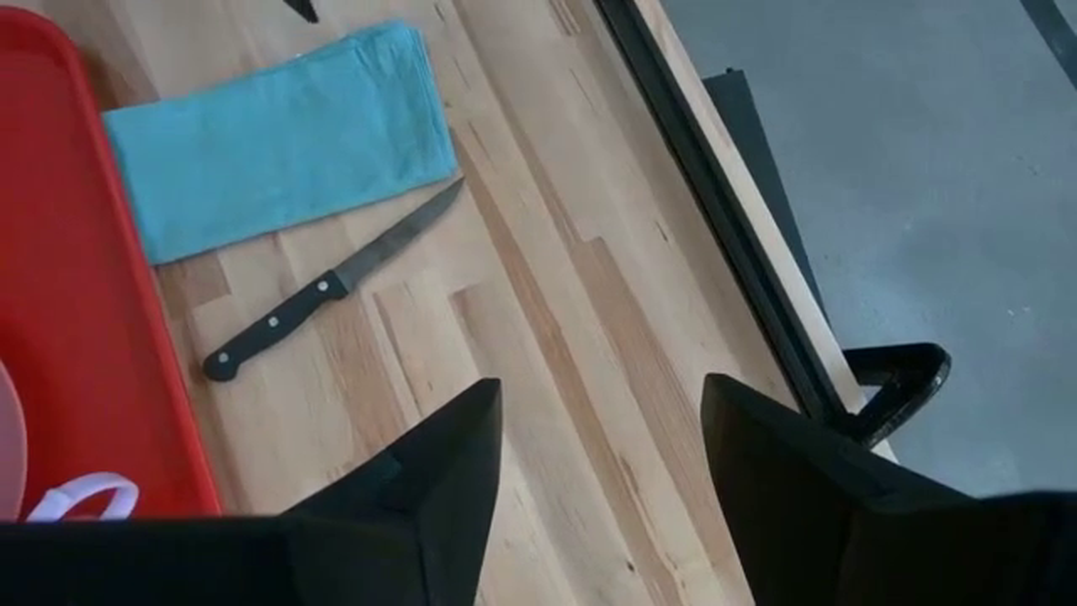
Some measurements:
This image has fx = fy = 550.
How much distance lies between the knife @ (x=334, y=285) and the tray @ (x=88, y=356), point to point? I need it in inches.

roughly 6.8 in

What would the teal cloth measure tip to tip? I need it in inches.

roughly 8.9 in

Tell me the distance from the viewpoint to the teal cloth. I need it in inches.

roughly 15.0 in

